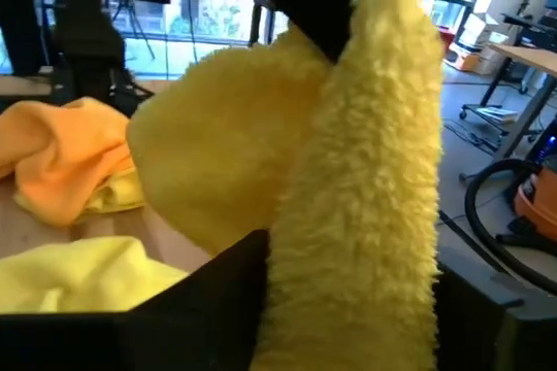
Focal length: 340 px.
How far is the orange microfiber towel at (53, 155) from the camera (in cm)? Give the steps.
Physical span ≈ 13.1 cm
Edges: (51, 105), (57, 225)
Apparent span = √((57 − 51)² + (225 − 105)²) = 120 px
Depth = focal length × physical span ÷ apparent span = 340 × 13.1 ÷ 120 = 37.1 cm
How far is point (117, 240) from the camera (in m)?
0.310
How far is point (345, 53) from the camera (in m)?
0.070
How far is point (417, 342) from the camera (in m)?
0.070
